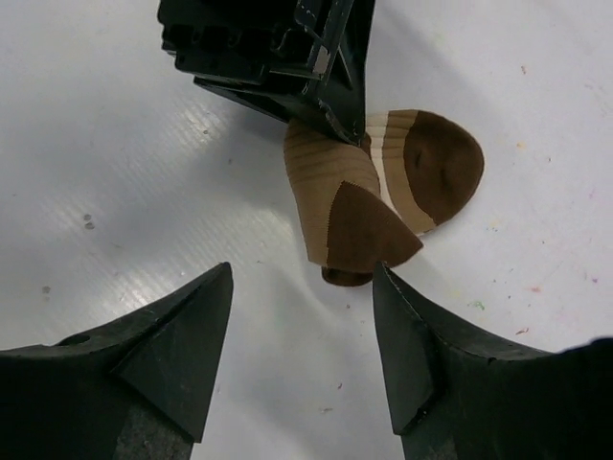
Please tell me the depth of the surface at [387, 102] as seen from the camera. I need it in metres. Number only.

0.238

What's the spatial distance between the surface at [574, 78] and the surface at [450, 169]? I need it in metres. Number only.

0.130

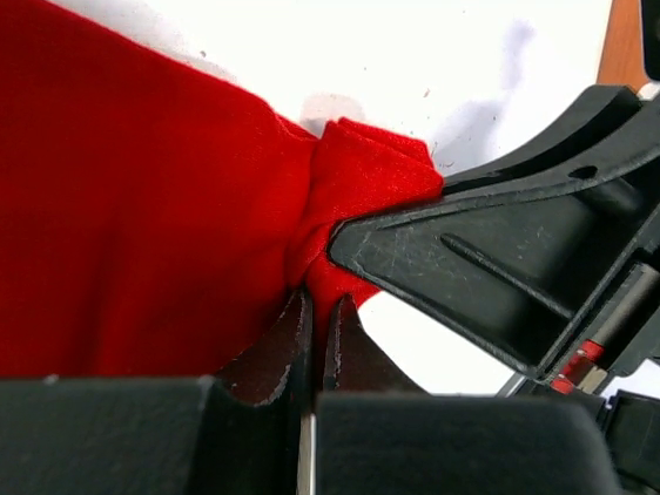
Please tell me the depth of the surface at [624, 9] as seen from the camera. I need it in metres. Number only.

0.343

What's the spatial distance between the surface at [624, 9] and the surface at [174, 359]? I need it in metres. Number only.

0.406

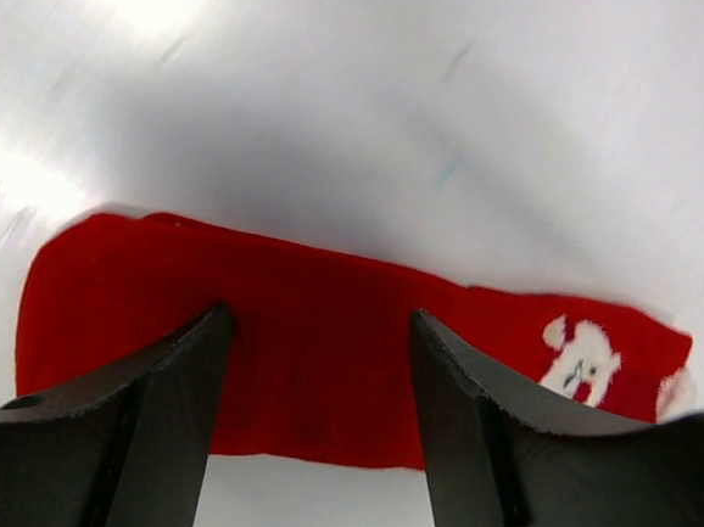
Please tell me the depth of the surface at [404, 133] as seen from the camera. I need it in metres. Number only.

0.149

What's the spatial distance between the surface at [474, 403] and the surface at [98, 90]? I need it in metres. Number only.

0.116

